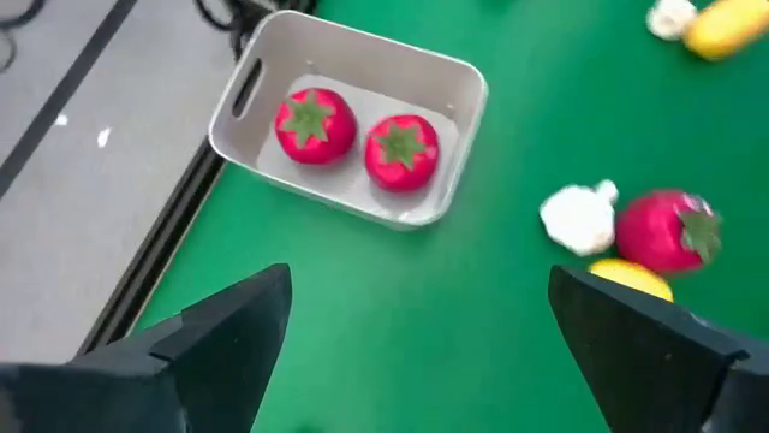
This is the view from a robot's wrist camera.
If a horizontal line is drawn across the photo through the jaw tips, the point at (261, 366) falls below it.
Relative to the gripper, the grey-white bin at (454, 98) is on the right.
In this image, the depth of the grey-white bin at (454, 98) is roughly 35.8 cm.
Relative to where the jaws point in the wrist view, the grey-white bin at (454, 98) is 3.9 cm up.
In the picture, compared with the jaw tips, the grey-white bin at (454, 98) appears higher.
